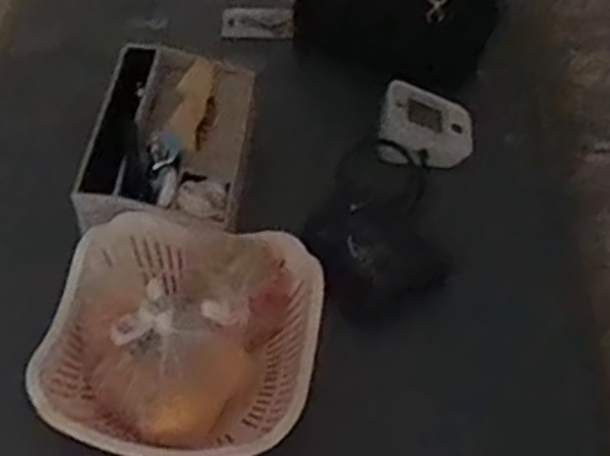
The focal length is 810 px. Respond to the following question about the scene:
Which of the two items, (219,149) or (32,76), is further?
(32,76)

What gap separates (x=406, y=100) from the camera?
1025 mm

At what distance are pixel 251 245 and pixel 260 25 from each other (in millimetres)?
470

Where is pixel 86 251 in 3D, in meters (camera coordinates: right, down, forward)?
(-0.226, 0.024, 0.824)

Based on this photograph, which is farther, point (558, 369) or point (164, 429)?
point (558, 369)

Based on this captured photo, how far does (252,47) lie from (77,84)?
315mm

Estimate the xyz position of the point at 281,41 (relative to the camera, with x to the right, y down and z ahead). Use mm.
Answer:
(-33, -267, 1156)

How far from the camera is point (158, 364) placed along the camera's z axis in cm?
74.6

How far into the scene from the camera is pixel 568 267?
127.9 cm

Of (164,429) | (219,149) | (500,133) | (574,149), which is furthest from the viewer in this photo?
(574,149)

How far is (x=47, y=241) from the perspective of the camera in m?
1.388

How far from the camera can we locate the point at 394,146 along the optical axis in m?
1.012

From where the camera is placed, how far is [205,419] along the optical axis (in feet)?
2.486

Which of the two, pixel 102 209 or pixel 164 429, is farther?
pixel 102 209

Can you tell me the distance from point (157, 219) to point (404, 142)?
34.1 centimetres

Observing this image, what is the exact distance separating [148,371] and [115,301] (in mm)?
104

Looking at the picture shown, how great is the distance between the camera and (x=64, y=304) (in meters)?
0.799

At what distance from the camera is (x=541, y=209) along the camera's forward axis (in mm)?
1202

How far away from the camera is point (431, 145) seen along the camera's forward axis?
103.7cm

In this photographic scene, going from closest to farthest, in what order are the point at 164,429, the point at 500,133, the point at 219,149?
the point at 164,429 → the point at 219,149 → the point at 500,133

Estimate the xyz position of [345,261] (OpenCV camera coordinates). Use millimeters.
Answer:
(43, 36, 876)

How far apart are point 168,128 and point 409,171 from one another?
1.003 feet

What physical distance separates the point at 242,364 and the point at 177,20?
62.0 centimetres
